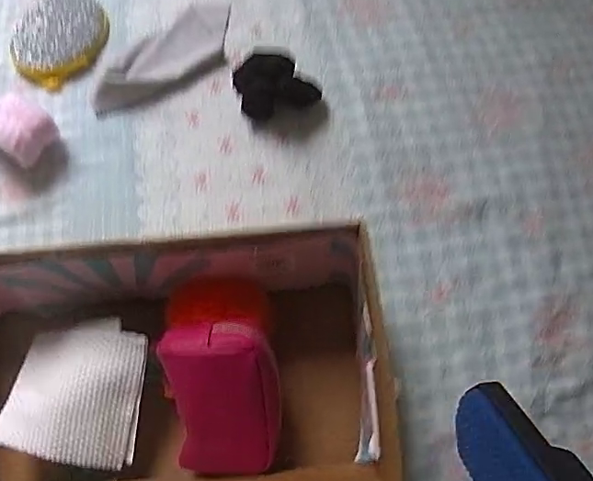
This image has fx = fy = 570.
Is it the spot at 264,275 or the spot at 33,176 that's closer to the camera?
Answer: The spot at 264,275.
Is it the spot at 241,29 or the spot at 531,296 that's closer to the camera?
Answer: The spot at 531,296.
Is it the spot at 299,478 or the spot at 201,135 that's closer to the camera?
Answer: The spot at 299,478.
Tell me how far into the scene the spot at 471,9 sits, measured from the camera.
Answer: 49.4 centimetres.
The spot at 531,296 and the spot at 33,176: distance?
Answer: 42.5 centimetres.
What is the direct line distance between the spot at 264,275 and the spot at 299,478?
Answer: 13.6 centimetres.
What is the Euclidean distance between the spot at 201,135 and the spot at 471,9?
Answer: 28.4 centimetres.
